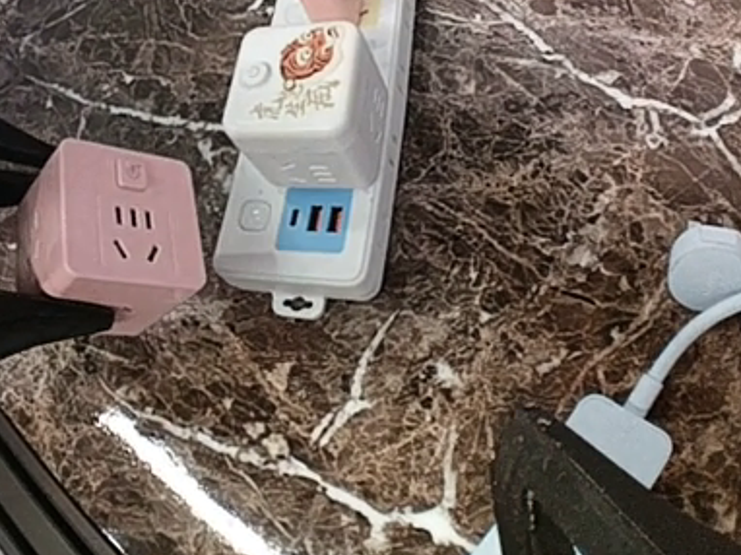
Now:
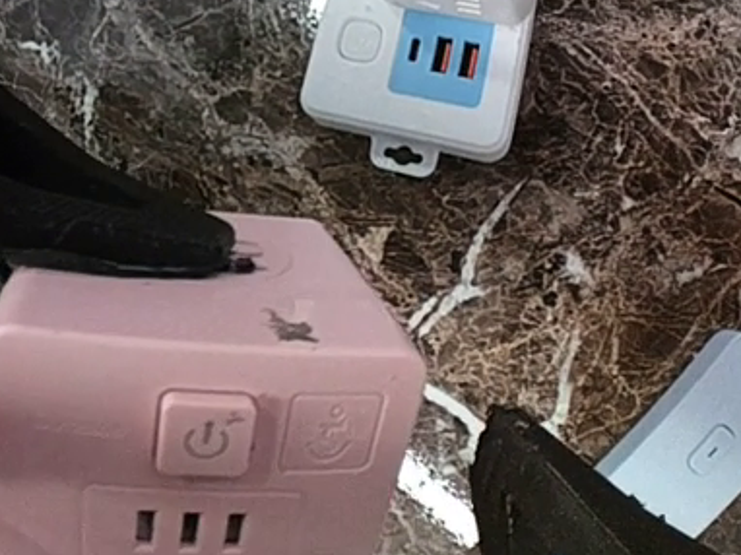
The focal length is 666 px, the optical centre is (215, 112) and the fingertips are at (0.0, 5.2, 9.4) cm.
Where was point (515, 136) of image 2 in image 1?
[385, 278]
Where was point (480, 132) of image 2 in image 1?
[345, 270]
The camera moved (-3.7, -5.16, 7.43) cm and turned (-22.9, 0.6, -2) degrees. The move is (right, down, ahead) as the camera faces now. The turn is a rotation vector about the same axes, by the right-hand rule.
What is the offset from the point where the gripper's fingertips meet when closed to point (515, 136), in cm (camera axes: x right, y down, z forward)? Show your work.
In image 1: (385, 278)
Lens distortion: too large to triangulate
Estimated depth ≈ 23.7 cm
Right of the camera ≈ 11.5 cm
Down from the camera ≈ 0.9 cm
Offset = (right, down, depth) - fingertips = (11.5, 0.9, 23.7) - (0.0, 5.2, 9.4) = (11.5, -4.3, 14.3) cm
Between the fingers? no
